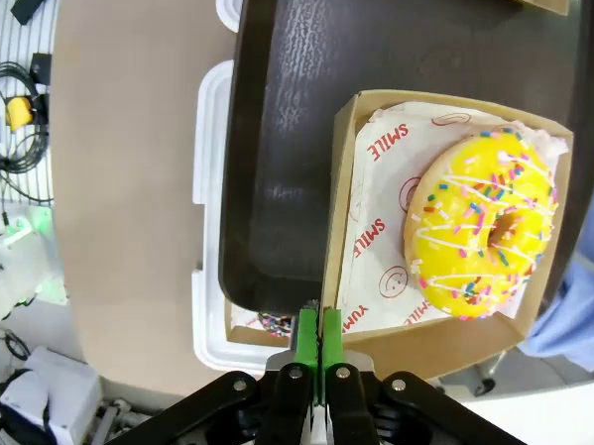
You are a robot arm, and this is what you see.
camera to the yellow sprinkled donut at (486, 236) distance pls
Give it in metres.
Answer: Its depth is about 0.14 metres.
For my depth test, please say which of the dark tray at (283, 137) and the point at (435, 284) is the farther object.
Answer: That's the dark tray at (283, 137).
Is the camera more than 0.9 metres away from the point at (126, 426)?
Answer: yes
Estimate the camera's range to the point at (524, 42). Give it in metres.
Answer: Approximately 0.22 metres.
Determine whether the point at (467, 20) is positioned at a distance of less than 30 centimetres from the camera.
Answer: yes
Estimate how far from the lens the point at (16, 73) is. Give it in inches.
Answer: 19 inches from the camera.
